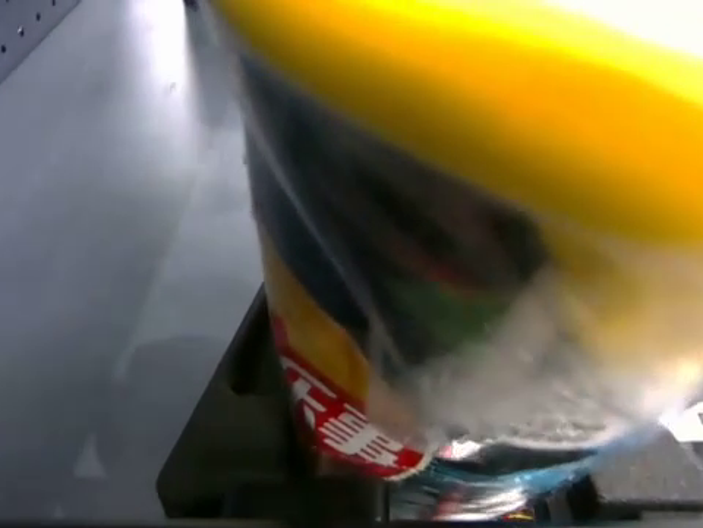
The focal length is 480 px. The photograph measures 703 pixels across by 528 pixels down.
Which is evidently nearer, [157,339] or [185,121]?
[157,339]

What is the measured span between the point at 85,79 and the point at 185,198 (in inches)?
5.59

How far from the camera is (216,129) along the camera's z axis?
315mm

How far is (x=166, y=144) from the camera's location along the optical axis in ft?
0.989

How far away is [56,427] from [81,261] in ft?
0.275

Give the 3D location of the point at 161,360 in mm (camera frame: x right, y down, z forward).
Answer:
(-84, 43, 214)

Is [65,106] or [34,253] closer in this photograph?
[34,253]

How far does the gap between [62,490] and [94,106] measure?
24.2 centimetres

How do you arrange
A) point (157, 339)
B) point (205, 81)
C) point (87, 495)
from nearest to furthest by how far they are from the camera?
point (87, 495) < point (157, 339) < point (205, 81)

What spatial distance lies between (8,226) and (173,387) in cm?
13.2

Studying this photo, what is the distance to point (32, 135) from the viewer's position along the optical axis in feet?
0.977

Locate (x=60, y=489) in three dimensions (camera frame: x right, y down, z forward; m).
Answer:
(-0.109, 0.084, 0.180)

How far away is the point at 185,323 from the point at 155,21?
293 mm

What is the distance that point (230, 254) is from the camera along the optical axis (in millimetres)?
253

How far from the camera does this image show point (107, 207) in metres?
0.266

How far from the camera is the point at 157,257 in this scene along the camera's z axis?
0.248m

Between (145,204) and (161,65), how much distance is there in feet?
0.470

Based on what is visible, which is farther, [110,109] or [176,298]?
[110,109]

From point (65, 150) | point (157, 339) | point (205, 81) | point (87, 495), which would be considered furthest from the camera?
point (205, 81)

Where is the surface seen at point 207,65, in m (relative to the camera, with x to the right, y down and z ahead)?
(-0.107, -0.147, 0.360)

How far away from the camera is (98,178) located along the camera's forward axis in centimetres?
27.9

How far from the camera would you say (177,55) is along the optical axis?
14.44 inches

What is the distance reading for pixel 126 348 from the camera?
0.216m
